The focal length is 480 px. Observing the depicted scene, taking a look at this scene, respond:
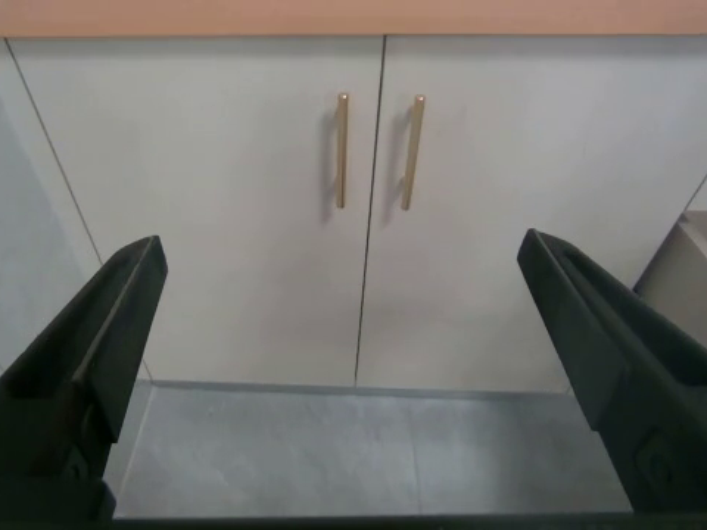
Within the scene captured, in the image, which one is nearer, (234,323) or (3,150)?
(3,150)

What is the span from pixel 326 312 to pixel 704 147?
521 millimetres

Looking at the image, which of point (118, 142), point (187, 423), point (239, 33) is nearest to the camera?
point (239, 33)

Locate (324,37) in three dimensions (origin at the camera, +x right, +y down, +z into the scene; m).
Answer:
(-0.029, -0.222, 0.468)

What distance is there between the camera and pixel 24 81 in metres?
0.491

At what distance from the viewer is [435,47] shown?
0.479 m

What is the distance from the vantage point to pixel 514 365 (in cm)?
87.1

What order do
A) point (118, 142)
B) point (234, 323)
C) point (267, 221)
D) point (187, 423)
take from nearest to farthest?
point (118, 142)
point (267, 221)
point (234, 323)
point (187, 423)

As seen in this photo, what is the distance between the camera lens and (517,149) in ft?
1.850

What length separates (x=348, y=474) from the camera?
90.5 cm

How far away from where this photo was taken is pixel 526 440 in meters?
0.971

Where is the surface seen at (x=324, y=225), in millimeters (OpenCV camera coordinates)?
(-39, -52, 641)

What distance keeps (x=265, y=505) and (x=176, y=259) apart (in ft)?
1.609

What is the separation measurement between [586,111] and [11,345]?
702 millimetres

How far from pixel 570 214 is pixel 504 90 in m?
0.205

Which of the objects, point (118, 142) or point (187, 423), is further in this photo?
point (187, 423)

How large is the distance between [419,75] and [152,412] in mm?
840

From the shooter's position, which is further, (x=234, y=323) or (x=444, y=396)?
(x=444, y=396)

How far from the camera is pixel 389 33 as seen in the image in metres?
0.465

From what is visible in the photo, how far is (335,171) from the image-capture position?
58.1cm

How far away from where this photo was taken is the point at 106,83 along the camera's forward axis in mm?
494

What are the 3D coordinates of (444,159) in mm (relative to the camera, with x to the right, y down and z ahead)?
(104, -123, 573)

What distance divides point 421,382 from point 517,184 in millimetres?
452
